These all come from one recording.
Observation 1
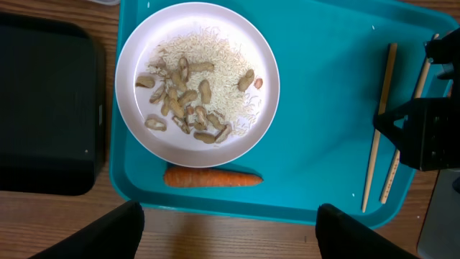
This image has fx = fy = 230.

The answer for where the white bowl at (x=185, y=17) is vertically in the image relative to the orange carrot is up.
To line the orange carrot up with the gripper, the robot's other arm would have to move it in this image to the right.
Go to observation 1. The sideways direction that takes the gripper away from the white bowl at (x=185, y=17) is right.
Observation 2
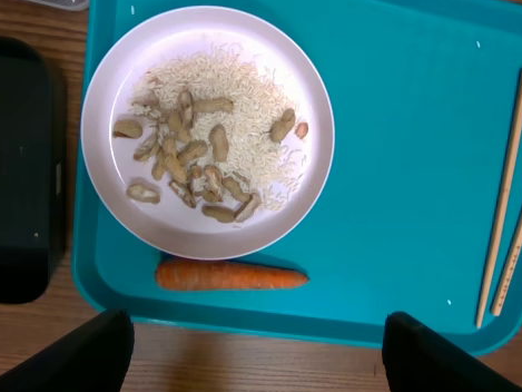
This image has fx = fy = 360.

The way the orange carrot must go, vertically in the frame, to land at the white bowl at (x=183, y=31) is up.
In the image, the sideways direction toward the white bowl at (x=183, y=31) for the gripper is left.
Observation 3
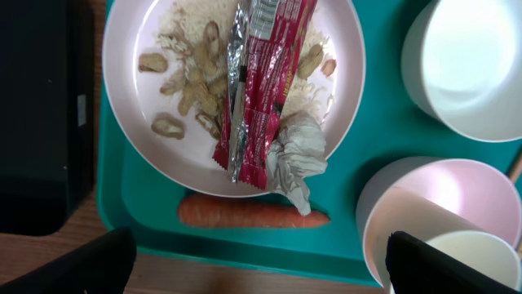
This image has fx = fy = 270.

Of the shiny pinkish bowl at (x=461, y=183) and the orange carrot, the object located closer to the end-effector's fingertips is the orange carrot.
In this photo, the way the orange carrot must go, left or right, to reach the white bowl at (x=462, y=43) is right.
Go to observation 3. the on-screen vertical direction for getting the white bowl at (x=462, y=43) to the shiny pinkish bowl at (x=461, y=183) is down
